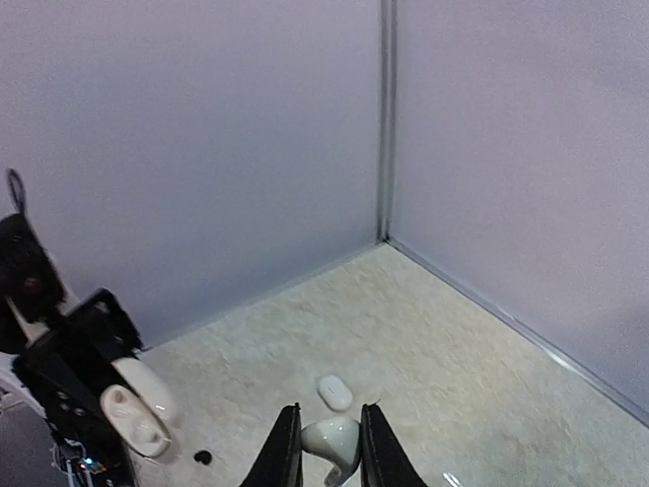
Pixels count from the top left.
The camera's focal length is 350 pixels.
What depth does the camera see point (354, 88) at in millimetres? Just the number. 684
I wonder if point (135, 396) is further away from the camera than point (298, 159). no
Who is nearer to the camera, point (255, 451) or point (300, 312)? point (255, 451)
